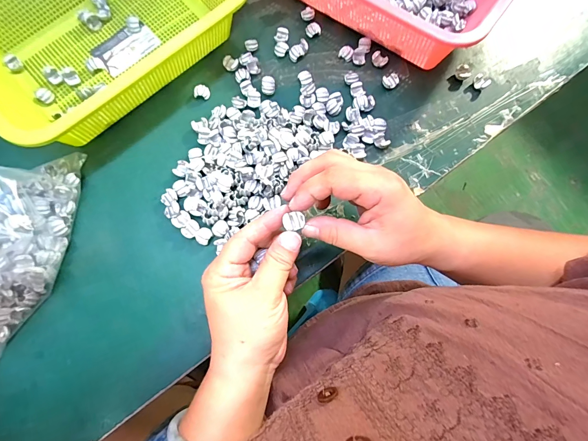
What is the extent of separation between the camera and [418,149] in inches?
13.26

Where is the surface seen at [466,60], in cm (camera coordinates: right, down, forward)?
(19.3, -17.9, 35.4)

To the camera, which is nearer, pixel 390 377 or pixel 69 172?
pixel 390 377

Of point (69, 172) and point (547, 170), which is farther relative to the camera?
point (547, 170)

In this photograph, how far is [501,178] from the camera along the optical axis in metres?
1.107

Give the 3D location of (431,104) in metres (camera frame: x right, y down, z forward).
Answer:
(0.151, -0.128, 0.349)

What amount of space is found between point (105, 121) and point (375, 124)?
0.936ft

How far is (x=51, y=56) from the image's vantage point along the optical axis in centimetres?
35.6

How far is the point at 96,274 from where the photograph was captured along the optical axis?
1.002 feet

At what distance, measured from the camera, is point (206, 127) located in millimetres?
337

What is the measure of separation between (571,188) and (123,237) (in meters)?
1.378

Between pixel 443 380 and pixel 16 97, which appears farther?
pixel 16 97

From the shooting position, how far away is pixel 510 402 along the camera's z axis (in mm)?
144

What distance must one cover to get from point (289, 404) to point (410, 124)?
29.4cm

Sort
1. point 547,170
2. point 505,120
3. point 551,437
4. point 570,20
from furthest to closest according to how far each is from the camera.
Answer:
point 547,170
point 570,20
point 505,120
point 551,437

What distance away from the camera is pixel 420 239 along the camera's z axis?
224mm

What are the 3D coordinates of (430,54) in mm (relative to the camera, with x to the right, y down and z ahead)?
(147, -178, 340)

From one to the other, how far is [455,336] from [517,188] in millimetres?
1157

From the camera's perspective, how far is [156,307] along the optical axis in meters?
0.301

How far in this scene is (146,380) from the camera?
28.4cm

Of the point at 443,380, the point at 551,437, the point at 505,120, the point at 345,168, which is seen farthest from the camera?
the point at 505,120

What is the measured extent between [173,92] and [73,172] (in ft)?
0.449

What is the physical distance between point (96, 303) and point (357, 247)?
251 millimetres
